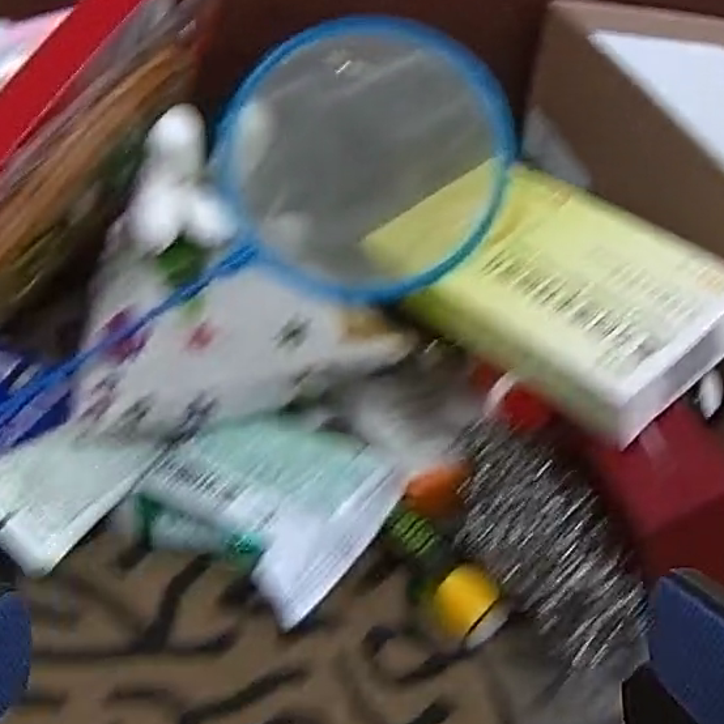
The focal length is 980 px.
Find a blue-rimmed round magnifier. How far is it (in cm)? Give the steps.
Position in the image: (366, 160)
Endpoints: (269, 265), (463, 47)
Size in the image = sqrt((463 - 269)^2 + (265 - 47)^2) = 292 px
Actual size: about 10.2 cm
Depth = focal length * actual size / size in the image = 980 * 10.2 / 292 = 34.2 cm
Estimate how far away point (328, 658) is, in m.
0.28
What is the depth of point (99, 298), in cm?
35.0
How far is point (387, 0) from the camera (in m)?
0.49
